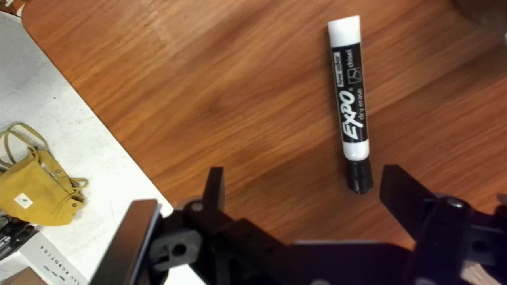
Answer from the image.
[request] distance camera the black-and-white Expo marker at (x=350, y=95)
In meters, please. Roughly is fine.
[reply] 0.19 meters
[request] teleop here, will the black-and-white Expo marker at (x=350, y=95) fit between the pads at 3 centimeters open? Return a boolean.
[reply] true
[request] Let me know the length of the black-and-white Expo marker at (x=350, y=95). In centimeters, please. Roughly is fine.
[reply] 12 centimeters
